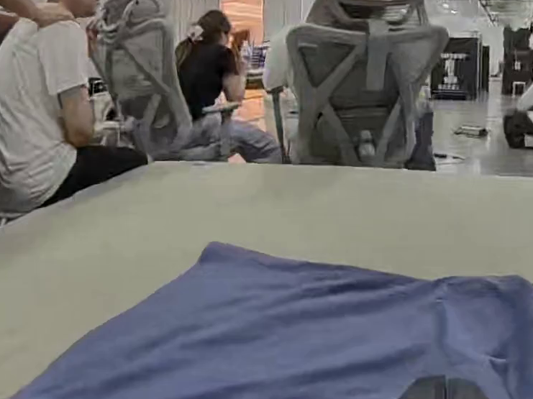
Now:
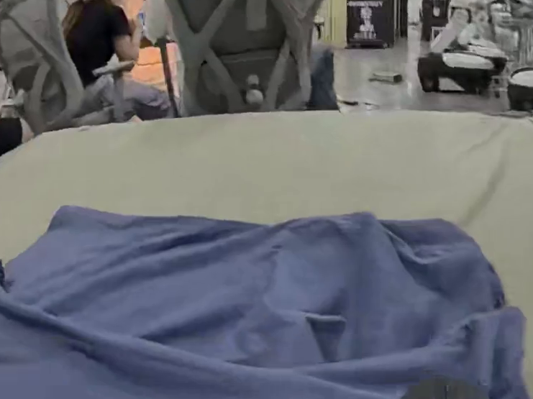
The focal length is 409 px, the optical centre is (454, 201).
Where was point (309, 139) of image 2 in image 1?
[429, 198]
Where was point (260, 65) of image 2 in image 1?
[372, 120]
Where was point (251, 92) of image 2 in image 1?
[364, 146]
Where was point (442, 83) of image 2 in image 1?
[527, 140]
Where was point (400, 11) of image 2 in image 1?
[482, 63]
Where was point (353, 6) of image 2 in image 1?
[438, 57]
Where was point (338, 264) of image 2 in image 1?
[498, 318]
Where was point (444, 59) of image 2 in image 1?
[530, 117]
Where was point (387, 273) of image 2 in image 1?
out of view
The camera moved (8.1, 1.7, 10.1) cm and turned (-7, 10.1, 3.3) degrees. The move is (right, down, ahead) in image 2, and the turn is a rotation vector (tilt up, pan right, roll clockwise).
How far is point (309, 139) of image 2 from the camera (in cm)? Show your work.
Same point in image 1: (429, 198)
Lens distortion: too large to triangulate
Depth by eye ≈ 78.4 cm
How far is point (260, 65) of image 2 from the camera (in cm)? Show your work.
Same point in image 1: (372, 120)
Lens distortion: too large to triangulate
Depth by eye ≈ 116.8 cm
